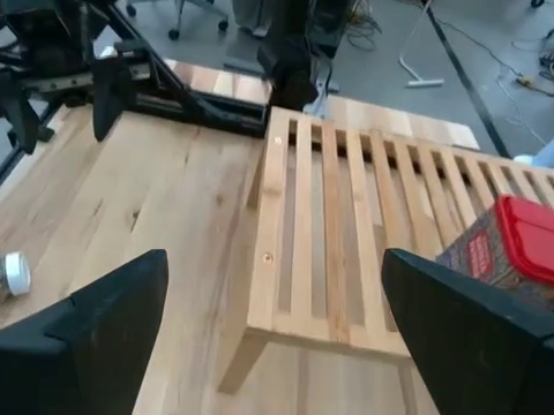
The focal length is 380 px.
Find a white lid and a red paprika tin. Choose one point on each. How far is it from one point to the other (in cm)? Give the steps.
White lid: at (15, 261), depth ~ 39.4 cm
Red paprika tin: at (515, 251), depth ~ 21.9 cm
Gap across the image ~ 40.1 cm
Depth gap = 39.4 - 21.9 = 17.5 cm
Straight-line distance = sqrt(gap across the image**2 + depth gap**2) = sqrt(40.1**2 + 17.5**2) = 43.8 cm
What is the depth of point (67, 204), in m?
0.49
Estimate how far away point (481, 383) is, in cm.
6.9
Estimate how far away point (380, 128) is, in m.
0.72
